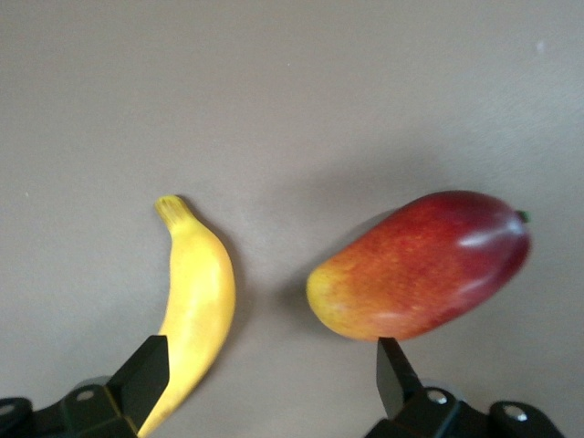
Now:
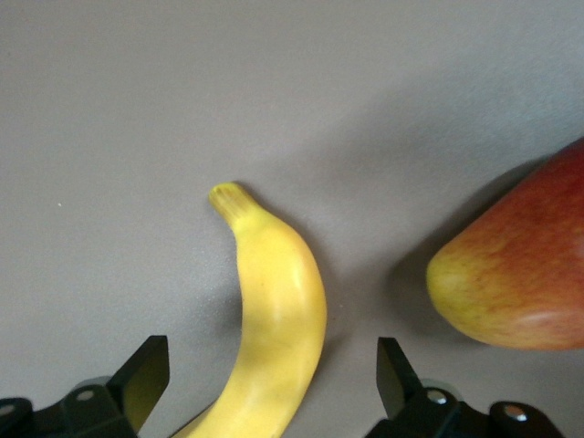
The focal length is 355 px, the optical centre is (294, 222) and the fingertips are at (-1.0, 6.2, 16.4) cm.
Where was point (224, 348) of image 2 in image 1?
[152, 326]
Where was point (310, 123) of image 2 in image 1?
[242, 158]
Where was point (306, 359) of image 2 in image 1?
[214, 338]
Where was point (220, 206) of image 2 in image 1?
[162, 213]
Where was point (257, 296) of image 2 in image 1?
[181, 285]
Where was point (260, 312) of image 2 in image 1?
[182, 298]
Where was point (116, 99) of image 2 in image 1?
[88, 115]
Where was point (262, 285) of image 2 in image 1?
[186, 277]
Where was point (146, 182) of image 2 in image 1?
[105, 186]
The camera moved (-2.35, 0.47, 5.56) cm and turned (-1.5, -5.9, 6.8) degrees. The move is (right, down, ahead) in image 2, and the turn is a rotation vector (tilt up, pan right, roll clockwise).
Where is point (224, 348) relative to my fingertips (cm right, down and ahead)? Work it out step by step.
In image 1: (152, 326)
Lens distortion: small
Without the rotation = (152, 326) rotated by (1.5, 5.9, -6.8) degrees = (206, 326)
Parallax in y = 326 - 348 = -22 px
Pixels from centre = 326 - 222 = 104 px
Depth = (focal length * move down - pixels from centre * move ahead) / parallax = (355 * 0.47 - 104 * 5.56) / (-22) = (166.85 - 578.24) / (-22) = -411.39 / (-22) = 18.7 cm
Right of the camera = (x - centre x) * depth / focal length = (224 - 294) * 18.7 / 355 = -3.7 cm
Down from the camera = (y - centre y) * depth / focal length = (348 - 222) * 18.7 / 355 = 6.6 cm
From the fingertips = (right, down, depth) - fingertips = (-3.7, 6.6, 18.7) - (-1.0, 6.2, 16.4) = (-2.7, 0.4, 2.3) cm
Between the fingers? no
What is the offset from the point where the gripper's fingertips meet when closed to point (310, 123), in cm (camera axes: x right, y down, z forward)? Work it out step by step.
In image 1: (242, 158)
Lens distortion: small
Without the rotation = (242, 158) rotated by (1.5, 5.9, -6.8) degrees = (271, 154)
Parallax in x = 271 - 310 = -39 px
Pixels from centre = 271 - 294 = -23 px
Depth = (focal length * move right - pixels from centre * move ahead) / parallax = (355 * (-2.35) - (-23) * 5.56) / (-39) = (-834.25 - (-127.88)) / (-39) = -706.37 / (-39) = 18.1 cm
Right of the camera = (x - centre x) * depth / focal length = (310 - 294) * 18.1 / 355 = 0.8 cm
Down from the camera = (y - centre y) * depth / focal length = (123 - 222) * 18.1 / 355 = -5.0 cm
From the fingertips = (right, down, depth) - fingertips = (0.8, -5.0, 18.1) - (-1.0, 6.2, 16.4) = (1.8, -11.2, 1.7) cm
Between the fingers? no
